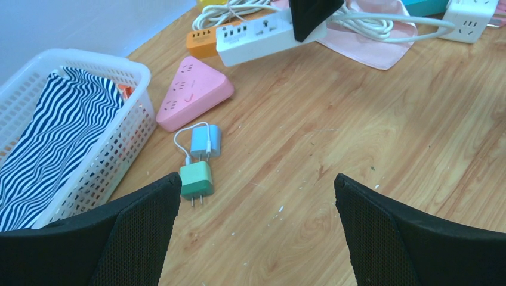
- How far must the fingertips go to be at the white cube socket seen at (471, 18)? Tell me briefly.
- Something like 44.2 cm.
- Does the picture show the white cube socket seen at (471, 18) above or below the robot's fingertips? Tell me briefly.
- The white cube socket seen at (471, 18) appears above the robot's fingertips in the picture.
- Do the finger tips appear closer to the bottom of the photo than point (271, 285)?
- No.
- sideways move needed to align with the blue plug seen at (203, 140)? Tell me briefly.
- It's 8.2 cm left.
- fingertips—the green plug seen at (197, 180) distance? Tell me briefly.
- I'd put it at 22.0 cm.
